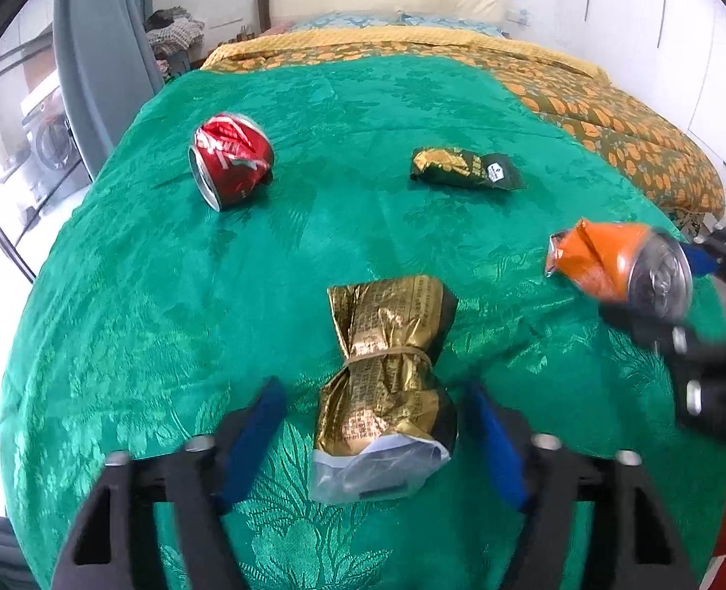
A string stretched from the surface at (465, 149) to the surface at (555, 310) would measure 18.6 cm.
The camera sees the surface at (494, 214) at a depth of 19.1 cm.
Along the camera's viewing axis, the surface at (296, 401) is 11.8 cm out.
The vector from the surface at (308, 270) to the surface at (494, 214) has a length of 12.8 cm.
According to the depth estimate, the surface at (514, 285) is 15.0 cm from the camera.
